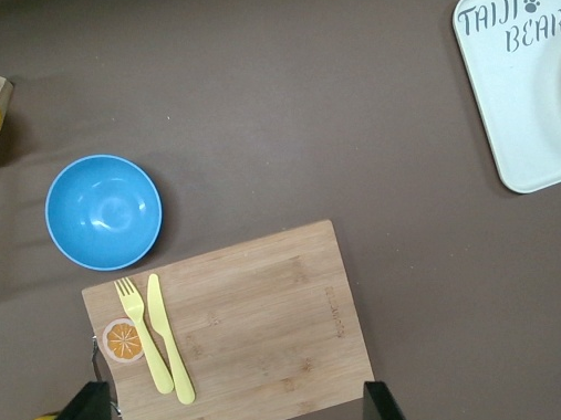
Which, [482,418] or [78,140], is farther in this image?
[482,418]

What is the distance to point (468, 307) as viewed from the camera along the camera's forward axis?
1.874 feet

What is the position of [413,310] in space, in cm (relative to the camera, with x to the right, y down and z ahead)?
(17.5, 13.3, 56.7)

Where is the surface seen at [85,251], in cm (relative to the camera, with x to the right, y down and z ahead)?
(-23.5, 5.0, 50.5)

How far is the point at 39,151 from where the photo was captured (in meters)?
0.535

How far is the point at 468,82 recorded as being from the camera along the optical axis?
0.568 meters

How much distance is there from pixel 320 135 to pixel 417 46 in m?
0.169

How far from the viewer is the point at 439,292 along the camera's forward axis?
0.569 meters

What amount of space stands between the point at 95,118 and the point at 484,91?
0.499 m

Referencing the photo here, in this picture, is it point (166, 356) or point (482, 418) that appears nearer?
point (166, 356)

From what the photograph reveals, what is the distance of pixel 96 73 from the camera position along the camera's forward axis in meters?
0.538

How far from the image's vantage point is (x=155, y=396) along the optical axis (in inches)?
21.07

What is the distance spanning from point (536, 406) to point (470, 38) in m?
0.498

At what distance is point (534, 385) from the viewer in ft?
1.896

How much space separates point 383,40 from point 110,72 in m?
0.349

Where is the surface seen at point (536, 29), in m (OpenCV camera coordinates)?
(0.329, -0.233, 0.573)

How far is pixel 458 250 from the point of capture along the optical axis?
56.9 cm

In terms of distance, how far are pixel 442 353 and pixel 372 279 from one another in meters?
0.139

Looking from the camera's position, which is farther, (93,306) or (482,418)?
(482,418)

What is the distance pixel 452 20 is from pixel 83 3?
1.534 ft

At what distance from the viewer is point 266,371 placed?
54.3 centimetres
